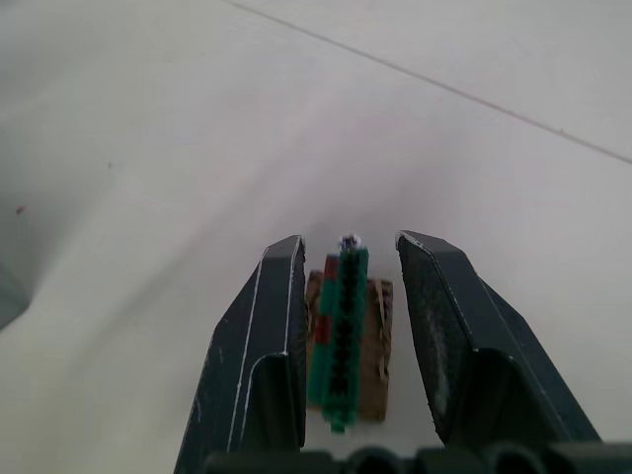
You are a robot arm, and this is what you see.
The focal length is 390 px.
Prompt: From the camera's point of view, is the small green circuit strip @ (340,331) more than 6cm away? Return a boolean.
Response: true

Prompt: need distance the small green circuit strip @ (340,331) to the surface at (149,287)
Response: 6.7cm

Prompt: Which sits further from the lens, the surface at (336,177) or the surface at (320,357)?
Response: the surface at (336,177)

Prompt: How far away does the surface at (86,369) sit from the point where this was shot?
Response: 11.4cm

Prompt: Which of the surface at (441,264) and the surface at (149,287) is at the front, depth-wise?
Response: the surface at (441,264)

